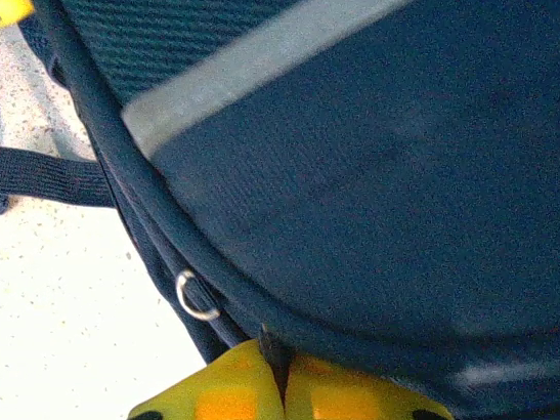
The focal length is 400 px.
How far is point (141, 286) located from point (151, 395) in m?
0.054

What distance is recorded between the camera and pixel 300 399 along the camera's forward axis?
0.065 metres

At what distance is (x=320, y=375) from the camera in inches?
2.93

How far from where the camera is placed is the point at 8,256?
22.4 cm

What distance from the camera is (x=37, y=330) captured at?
21.4 centimetres

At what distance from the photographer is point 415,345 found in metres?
0.077

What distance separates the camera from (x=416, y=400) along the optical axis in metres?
0.065

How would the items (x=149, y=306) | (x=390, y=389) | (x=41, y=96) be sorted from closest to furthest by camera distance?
(x=390, y=389) → (x=149, y=306) → (x=41, y=96)

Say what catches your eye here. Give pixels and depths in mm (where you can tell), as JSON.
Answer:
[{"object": "black strap", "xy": [44, 179], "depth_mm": 217}, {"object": "silver ring", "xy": [197, 297]}]

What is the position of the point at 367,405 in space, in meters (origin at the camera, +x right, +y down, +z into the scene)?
(0.015, 0.033, 0.067)

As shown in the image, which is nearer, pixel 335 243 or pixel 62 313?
pixel 335 243

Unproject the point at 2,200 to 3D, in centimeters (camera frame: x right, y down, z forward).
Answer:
(-15.7, -0.6, 22.6)

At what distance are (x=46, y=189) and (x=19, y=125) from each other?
0.161 feet

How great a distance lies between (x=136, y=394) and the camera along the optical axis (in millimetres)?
198

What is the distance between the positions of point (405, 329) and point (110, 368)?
0.583ft

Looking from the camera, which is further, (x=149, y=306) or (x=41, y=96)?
(x=41, y=96)

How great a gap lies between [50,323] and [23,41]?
168 millimetres

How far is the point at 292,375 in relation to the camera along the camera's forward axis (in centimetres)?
7.4
